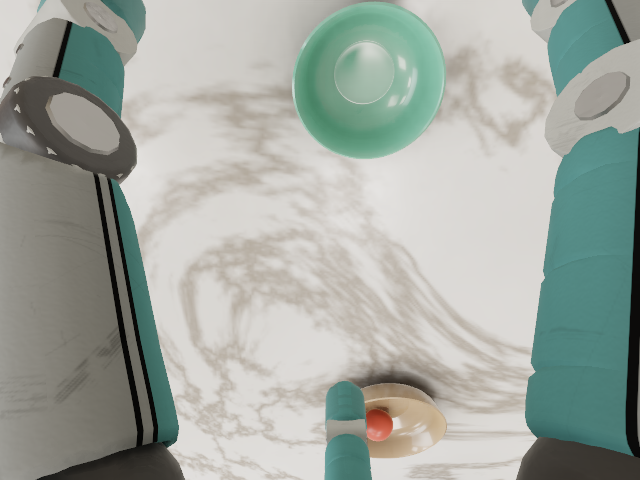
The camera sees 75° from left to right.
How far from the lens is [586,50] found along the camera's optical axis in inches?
2.52

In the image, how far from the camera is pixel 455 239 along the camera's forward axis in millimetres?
358

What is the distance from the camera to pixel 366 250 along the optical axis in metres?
0.37

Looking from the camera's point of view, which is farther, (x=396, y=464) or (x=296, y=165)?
(x=396, y=464)

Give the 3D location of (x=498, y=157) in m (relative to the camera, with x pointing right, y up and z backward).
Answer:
(0.134, 0.062, -0.313)

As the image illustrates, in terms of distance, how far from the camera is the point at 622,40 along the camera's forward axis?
2.36 inches

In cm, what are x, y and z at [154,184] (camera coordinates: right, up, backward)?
(-13.1, 4.4, -33.0)

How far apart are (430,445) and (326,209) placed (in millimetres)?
332

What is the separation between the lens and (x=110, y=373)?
43mm

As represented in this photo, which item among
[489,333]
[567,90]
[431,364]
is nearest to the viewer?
[567,90]

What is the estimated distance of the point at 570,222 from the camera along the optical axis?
5.1 cm

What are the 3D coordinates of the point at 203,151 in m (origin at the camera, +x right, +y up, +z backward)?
(-0.088, 0.067, -0.313)

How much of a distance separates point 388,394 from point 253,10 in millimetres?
373

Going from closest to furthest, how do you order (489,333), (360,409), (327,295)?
1. (360,409)
2. (327,295)
3. (489,333)

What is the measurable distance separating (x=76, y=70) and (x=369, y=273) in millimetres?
332

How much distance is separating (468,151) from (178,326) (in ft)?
1.06

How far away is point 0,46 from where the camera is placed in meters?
0.27

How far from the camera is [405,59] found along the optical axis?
26.2 cm

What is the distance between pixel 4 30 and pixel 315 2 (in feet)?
0.65

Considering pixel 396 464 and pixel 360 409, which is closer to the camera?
pixel 360 409

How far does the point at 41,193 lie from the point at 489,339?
17.80 inches

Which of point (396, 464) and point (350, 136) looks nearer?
point (350, 136)

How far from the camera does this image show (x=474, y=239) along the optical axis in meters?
0.36
